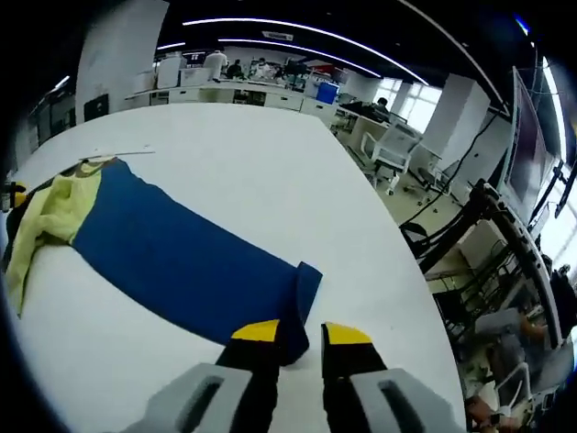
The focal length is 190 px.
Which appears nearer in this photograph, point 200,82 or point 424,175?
point 200,82

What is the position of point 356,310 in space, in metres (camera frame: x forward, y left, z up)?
(0.156, -0.063, -0.087)

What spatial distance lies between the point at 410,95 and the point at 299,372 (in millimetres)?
5811

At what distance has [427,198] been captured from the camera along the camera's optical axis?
2.498m

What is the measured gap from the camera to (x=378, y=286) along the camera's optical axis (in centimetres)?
18.2

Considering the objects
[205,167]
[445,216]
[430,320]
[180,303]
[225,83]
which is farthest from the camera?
[445,216]

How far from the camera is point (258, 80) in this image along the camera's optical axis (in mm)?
4490

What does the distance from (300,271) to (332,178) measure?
0.224 meters

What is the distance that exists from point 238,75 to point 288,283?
5751mm

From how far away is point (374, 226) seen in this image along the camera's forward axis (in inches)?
10.41

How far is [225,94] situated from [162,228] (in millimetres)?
4168

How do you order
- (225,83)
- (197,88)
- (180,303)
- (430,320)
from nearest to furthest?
(180,303) → (430,320) → (197,88) → (225,83)

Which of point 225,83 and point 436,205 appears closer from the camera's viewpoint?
point 225,83

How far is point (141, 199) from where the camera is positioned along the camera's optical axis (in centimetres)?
20.1

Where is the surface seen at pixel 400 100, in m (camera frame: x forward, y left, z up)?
(3.974, -3.000, 3.300)

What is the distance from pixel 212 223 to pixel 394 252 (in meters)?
0.232

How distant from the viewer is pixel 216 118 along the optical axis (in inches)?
21.19

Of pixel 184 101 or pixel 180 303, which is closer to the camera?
pixel 180 303

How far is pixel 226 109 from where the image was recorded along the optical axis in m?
0.661

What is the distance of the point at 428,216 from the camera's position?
205.7 cm

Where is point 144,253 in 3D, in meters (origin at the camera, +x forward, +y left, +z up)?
(0.148, 0.142, -0.033)

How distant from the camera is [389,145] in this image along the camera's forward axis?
1.780 meters

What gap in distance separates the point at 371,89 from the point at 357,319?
21.539 feet
